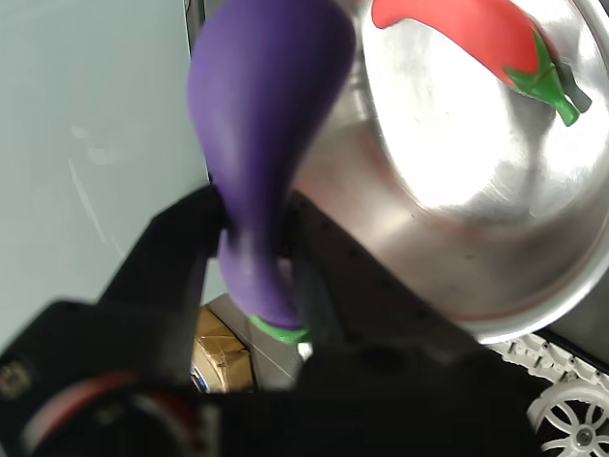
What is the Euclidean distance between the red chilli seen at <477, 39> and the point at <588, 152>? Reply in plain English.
It's about 8.7 cm.

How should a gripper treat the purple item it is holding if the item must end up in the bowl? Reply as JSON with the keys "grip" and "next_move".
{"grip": "firm but gentle", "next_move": "move over the bowl, lower it, then release"}

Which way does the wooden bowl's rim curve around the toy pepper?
The bowl is metal, not wooden.

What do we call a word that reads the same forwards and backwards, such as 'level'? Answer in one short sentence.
It is called a palindrome.

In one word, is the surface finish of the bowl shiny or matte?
Shiny

